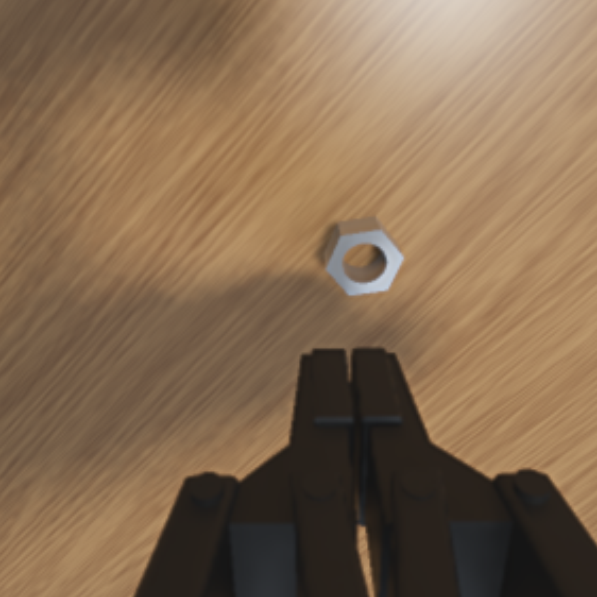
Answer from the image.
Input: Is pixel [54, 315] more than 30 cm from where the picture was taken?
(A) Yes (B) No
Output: (B) No
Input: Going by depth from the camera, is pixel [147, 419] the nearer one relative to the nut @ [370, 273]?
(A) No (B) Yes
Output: (A) No
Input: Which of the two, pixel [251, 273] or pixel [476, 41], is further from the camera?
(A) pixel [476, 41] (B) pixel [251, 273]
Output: (B) pixel [251, 273]
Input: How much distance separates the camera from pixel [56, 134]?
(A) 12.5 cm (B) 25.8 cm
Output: (A) 12.5 cm
